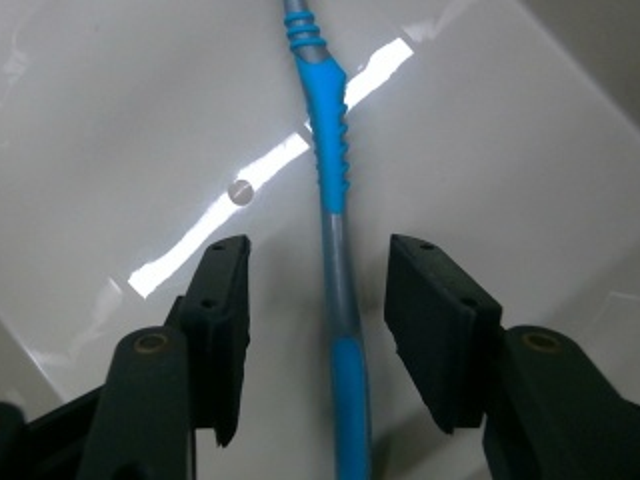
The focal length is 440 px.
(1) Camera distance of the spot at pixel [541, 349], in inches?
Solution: Maybe 2.6 in.
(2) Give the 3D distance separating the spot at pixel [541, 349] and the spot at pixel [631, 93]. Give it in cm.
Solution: Approximately 7.6 cm.
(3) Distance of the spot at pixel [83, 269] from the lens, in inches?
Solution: Roughly 5.1 in from the viewpoint.
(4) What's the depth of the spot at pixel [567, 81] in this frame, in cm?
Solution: Its depth is about 11.5 cm.
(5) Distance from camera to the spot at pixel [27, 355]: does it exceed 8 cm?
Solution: Yes.
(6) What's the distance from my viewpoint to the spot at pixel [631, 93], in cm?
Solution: Close to 10.8 cm.
